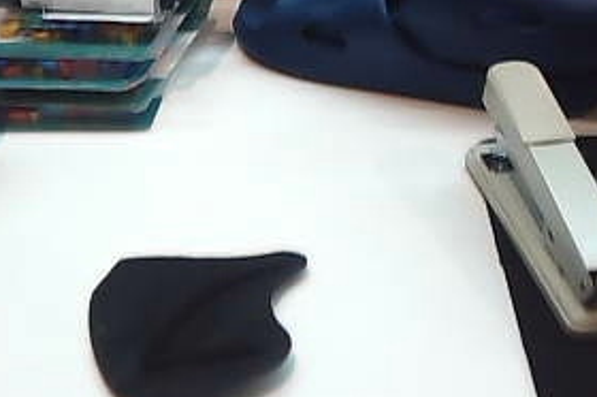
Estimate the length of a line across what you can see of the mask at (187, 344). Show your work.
Physical size ≈ 9.3 cm
Edges: (93, 347), (291, 341)
Apparent size = sqrt((291 - 93)^2 + (347 - 341)^2) = 198 px
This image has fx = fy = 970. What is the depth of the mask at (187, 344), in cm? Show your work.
Distance = focal length * physical size / apparent size = 970 * 9.3 / 198 = 45.6 cm
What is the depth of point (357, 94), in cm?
65.2
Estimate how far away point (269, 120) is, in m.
0.634
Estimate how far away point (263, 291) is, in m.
0.466
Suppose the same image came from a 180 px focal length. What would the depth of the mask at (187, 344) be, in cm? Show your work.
Distance = focal length * physical size / apparent size = 180 * 9.3 / 198 = 8.5 cm
